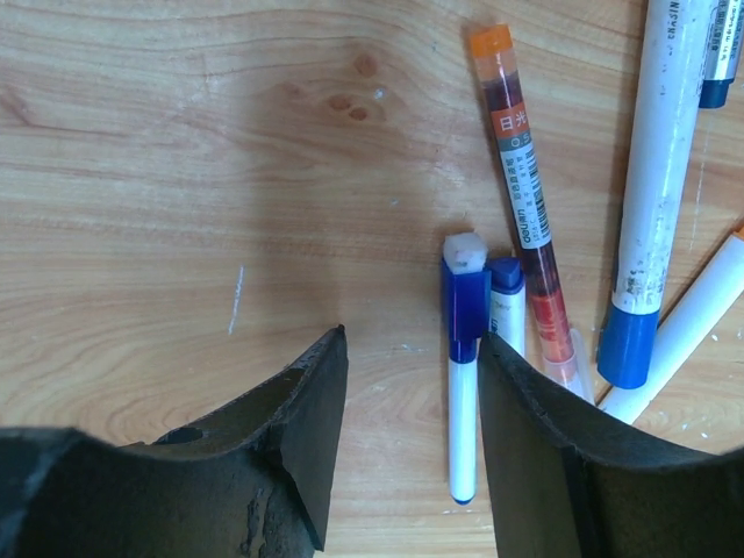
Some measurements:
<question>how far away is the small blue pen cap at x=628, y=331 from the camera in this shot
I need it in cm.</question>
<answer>16.1 centimetres</answer>
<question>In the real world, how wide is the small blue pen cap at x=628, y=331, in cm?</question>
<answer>1.6 centimetres</answer>
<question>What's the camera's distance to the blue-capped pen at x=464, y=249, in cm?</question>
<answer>13.7 centimetres</answer>
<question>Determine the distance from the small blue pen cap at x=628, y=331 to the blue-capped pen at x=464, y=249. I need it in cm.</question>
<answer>6.5 centimetres</answer>
